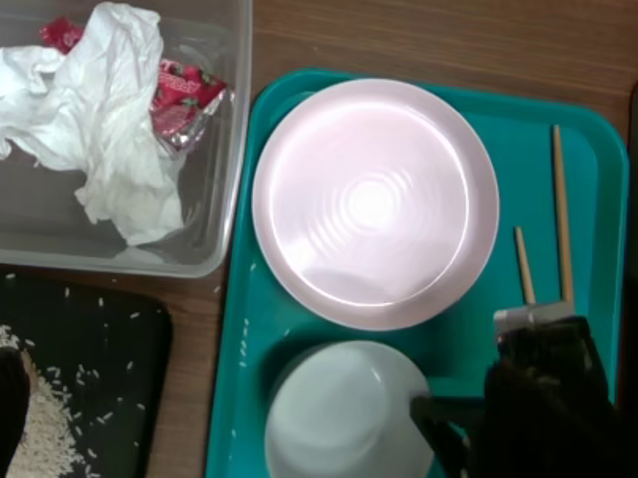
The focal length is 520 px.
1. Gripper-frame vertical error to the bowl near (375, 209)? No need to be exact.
Down: 11cm
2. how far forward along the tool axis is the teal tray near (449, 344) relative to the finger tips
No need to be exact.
24cm
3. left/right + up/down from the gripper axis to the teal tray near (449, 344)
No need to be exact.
Right: 15cm and down: 21cm
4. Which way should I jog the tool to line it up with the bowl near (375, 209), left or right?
Right
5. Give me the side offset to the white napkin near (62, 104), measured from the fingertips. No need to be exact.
Left: 13cm
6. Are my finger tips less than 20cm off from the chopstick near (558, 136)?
No
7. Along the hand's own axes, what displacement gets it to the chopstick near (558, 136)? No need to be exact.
Right: 24cm, down: 7cm and forward: 32cm
